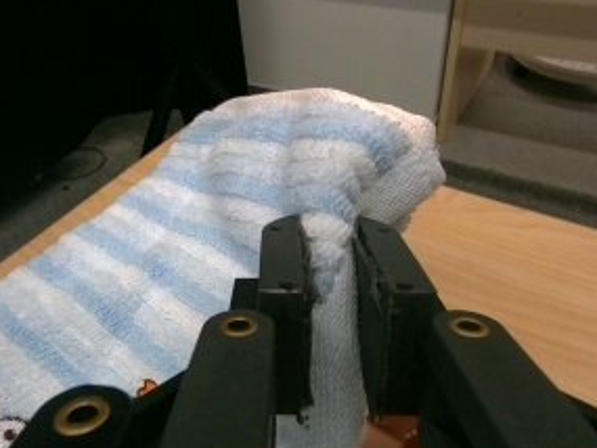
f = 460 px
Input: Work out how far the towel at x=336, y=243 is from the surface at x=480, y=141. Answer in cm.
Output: 146.6 cm
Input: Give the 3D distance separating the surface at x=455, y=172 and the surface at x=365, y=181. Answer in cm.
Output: 134.0 cm
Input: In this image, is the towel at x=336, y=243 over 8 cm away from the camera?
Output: yes
